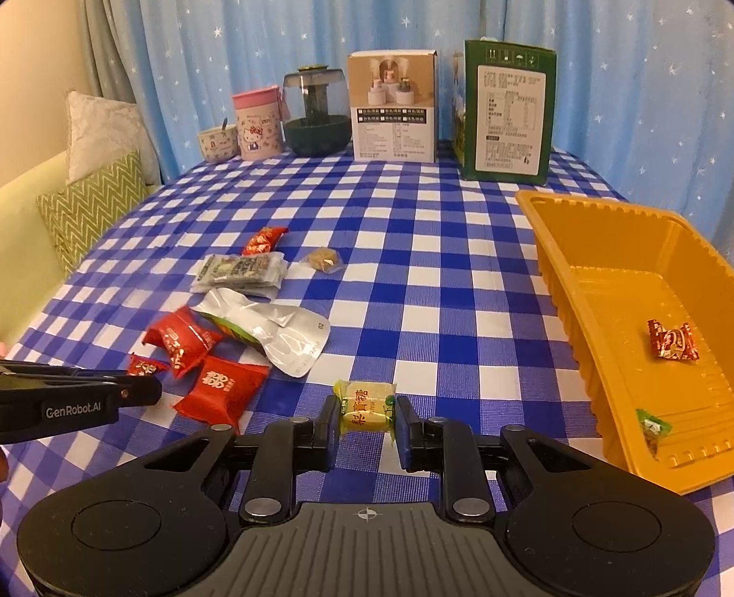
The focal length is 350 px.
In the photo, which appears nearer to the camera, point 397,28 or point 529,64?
point 529,64

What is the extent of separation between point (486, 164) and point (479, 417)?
0.376 meters

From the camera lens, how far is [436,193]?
434 mm

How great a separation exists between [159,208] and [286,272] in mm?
333

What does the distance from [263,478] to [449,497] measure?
1.46 inches

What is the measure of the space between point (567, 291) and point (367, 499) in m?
0.161

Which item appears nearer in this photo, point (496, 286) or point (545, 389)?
point (545, 389)

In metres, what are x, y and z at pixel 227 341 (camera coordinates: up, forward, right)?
(-0.032, 0.261, -0.108)

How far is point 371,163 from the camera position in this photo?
1.801ft

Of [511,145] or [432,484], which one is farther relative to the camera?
[511,145]

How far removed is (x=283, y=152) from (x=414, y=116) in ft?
0.941

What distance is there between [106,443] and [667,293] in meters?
0.510

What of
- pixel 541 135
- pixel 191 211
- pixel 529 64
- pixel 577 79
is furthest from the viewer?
pixel 577 79

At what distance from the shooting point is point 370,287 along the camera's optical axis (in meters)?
0.299

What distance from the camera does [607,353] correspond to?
0.147 metres

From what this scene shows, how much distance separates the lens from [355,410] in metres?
0.133

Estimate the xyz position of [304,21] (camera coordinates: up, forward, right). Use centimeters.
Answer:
(70.0, 68.5, -15.5)

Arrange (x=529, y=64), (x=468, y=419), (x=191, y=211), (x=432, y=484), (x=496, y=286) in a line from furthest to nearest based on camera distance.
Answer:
(x=191, y=211)
(x=529, y=64)
(x=496, y=286)
(x=468, y=419)
(x=432, y=484)

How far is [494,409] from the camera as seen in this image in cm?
20.1

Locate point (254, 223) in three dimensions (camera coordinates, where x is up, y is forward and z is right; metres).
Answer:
(0.092, 0.408, -0.135)

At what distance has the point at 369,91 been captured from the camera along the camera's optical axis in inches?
19.30

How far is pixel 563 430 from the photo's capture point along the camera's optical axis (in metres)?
0.182

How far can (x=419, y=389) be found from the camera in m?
0.218
